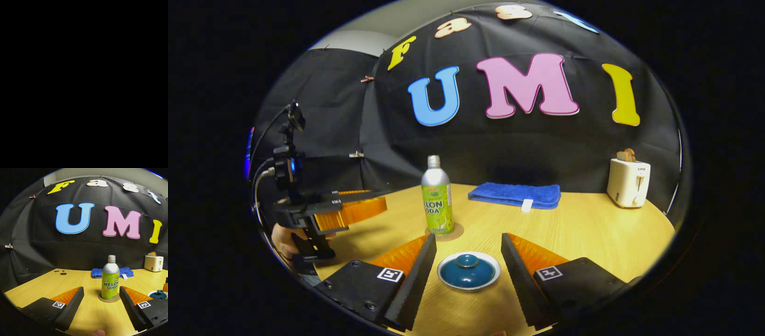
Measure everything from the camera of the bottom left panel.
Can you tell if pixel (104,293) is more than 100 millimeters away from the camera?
yes

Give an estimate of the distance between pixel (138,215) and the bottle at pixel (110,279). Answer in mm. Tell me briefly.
roughly 682 millimeters

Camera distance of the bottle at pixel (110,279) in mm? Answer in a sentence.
The camera is 217 millimeters from the bottle at pixel (110,279).

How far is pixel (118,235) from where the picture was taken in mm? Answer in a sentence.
It's 544 millimeters away.

